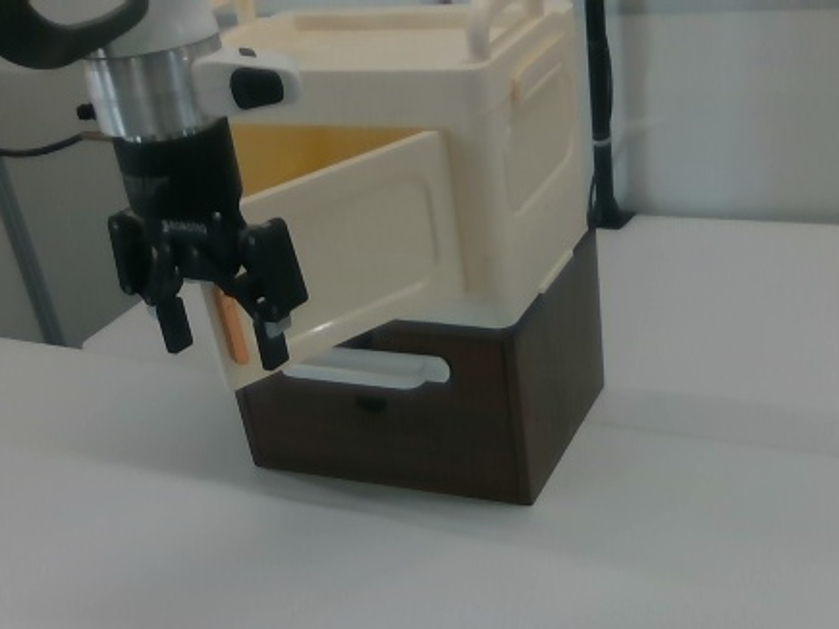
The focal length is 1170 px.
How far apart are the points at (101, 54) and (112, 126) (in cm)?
4.2
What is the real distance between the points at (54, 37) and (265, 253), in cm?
18.3
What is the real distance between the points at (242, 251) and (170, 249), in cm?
4.8
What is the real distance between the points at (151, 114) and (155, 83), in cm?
1.9
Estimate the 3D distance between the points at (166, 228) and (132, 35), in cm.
14.0
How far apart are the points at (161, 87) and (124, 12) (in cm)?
5.8
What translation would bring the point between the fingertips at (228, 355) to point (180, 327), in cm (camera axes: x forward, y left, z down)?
1.6, 3.8, -2.3
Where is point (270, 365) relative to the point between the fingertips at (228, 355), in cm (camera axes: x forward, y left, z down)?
-3.4, -3.5, 1.0
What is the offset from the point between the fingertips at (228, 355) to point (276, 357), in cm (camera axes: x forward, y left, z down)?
-3.6, -4.0, 0.5
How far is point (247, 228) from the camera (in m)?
0.76
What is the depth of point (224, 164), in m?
0.76
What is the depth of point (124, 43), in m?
0.69
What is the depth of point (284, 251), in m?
0.77
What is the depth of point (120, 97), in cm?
71.1
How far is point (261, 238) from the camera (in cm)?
75.0
